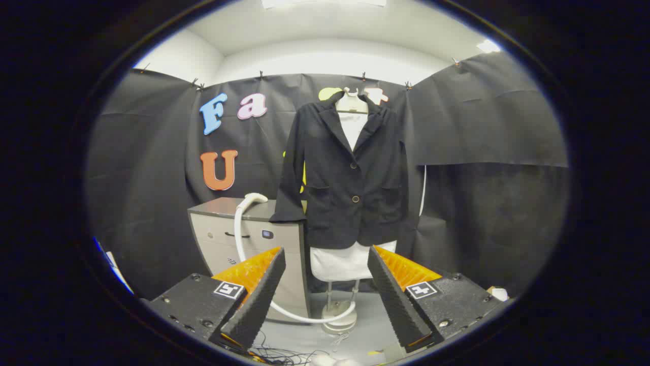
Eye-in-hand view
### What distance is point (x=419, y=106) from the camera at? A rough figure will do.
That's 93cm.

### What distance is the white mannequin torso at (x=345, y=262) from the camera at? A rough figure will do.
That's 54cm.

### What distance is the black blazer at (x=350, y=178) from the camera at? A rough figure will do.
That's 55cm.

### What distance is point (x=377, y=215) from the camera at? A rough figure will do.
That's 55cm.

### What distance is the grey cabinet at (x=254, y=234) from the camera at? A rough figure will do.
That's 55cm.

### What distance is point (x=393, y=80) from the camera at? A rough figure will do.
That's 103cm.

